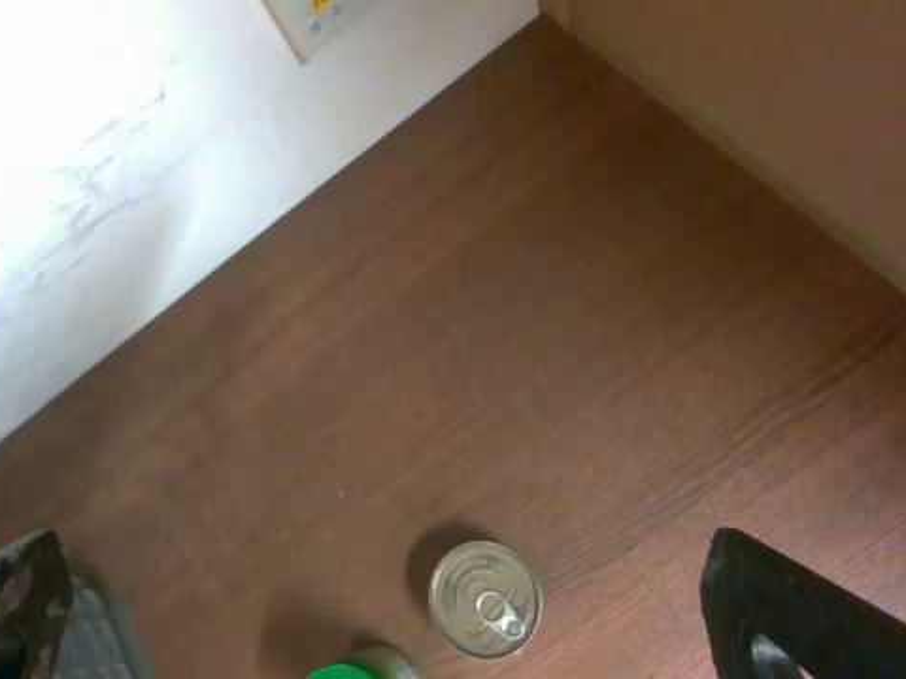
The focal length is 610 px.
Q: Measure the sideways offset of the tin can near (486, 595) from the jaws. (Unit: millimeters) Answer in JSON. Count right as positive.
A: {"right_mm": 62}
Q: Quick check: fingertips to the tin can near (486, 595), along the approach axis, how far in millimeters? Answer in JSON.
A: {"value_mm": 231}
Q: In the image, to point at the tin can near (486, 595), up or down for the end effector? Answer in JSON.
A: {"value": "down"}
